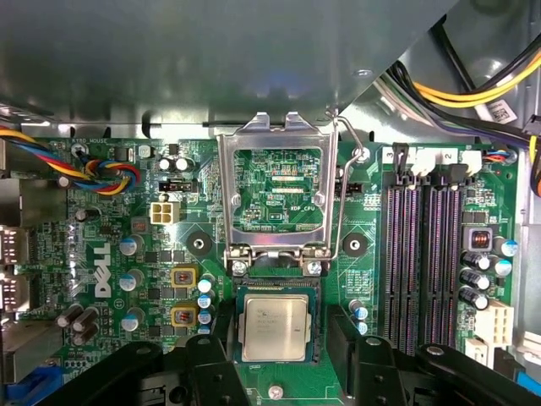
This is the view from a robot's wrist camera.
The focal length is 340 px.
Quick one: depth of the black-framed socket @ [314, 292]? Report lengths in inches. Looks like 6.4 in.
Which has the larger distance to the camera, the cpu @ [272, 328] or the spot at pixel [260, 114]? Looks like the cpu @ [272, 328].
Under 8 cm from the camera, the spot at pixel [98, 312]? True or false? false
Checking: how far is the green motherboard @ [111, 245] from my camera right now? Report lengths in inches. That's 6.4 in.
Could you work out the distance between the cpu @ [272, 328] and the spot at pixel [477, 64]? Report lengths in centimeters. Somewhere around 16.7 cm.
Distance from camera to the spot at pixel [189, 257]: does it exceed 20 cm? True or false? false
